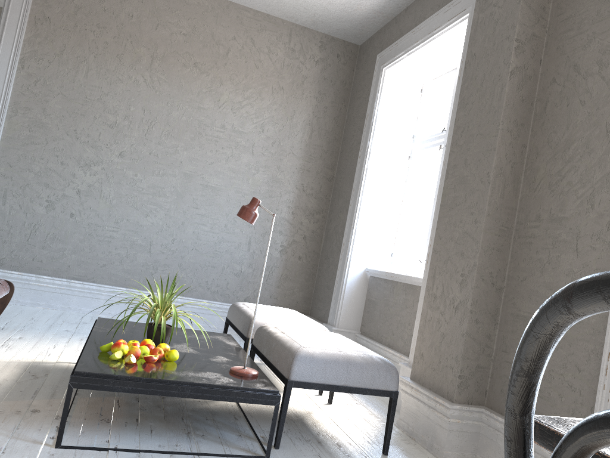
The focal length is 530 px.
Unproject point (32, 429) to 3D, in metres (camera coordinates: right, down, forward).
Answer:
(-1.20, 0.81, 2.14)

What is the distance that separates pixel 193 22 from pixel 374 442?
14.1 ft

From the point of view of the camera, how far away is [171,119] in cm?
517

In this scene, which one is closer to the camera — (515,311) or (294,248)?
(515,311)

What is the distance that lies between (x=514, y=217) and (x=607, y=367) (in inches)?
37.9

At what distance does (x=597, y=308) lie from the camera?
326 millimetres

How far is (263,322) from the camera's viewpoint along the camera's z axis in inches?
134

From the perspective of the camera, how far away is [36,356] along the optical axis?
3.19 m

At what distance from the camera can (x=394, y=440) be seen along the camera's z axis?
287 centimetres

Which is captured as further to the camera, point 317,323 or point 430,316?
point 317,323

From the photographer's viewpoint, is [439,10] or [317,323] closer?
[317,323]

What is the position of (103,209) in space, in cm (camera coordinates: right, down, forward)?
(-211, -19, 496)

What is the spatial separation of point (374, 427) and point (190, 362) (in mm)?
1172

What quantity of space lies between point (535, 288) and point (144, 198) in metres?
3.78

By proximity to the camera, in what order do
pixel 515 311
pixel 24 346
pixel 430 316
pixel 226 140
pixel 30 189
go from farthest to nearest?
pixel 226 140, pixel 30 189, pixel 24 346, pixel 430 316, pixel 515 311

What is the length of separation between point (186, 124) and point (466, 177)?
10.5 feet

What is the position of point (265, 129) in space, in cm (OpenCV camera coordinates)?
(-65, -104, 548)

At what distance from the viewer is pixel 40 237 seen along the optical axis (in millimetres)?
4784

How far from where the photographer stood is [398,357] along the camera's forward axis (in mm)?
4069

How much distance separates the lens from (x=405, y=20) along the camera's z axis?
15.7 feet

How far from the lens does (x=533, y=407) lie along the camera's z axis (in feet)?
1.43

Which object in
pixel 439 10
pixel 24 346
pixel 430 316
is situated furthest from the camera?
pixel 439 10

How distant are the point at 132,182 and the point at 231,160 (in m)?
0.97
